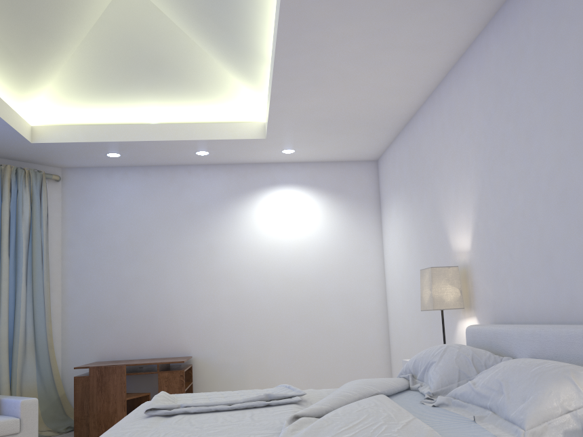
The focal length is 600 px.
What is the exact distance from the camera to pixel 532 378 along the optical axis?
2006 mm

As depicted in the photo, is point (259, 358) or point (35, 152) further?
point (259, 358)

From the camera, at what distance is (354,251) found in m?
6.09

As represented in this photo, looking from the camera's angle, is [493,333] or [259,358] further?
[259,358]

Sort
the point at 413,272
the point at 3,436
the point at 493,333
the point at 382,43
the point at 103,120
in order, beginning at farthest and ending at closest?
1. the point at 103,120
2. the point at 413,272
3. the point at 3,436
4. the point at 382,43
5. the point at 493,333

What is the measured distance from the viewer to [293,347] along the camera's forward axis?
5.88 m

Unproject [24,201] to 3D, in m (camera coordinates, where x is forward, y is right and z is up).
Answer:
(5.59, -2.44, 0.15)

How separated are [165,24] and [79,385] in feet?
9.82

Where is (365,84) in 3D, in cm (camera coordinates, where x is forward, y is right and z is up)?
(422, 51, 94)

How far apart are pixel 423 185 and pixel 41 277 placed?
11.6ft

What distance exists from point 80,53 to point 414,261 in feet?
10.4

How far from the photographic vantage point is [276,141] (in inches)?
215

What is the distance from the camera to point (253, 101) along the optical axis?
5357 millimetres

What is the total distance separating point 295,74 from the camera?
13.1 feet

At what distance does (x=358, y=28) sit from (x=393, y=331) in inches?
129

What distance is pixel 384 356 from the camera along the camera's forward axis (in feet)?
19.4

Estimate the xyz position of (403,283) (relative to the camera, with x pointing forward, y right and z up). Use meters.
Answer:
(5.36, 1.01, -0.59)

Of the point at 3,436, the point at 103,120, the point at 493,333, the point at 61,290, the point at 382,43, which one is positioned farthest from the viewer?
the point at 61,290

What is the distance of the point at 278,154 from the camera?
5.86 metres

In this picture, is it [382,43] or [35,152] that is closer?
[382,43]

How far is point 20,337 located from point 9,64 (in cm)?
235

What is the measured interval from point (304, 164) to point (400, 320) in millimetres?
1878

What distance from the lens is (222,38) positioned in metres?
4.54
